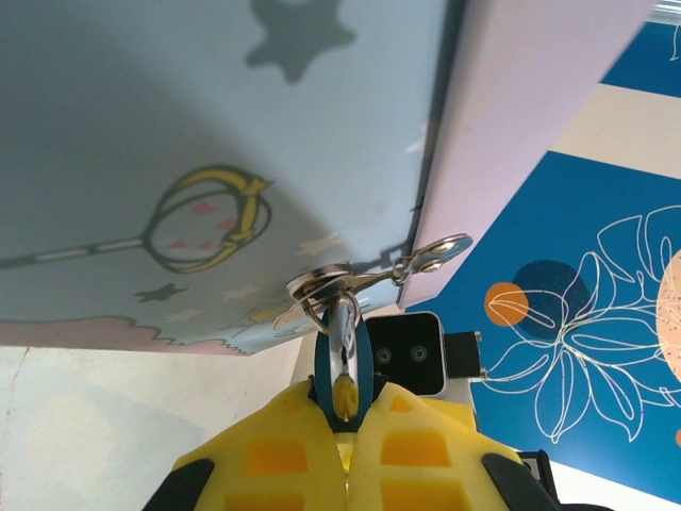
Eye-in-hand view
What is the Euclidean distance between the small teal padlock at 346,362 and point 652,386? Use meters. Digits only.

0.647

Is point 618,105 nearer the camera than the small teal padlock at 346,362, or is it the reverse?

small teal padlock at 346,362

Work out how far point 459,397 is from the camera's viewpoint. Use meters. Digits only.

0.213

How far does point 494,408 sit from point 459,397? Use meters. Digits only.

0.424

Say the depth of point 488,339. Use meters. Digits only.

0.590

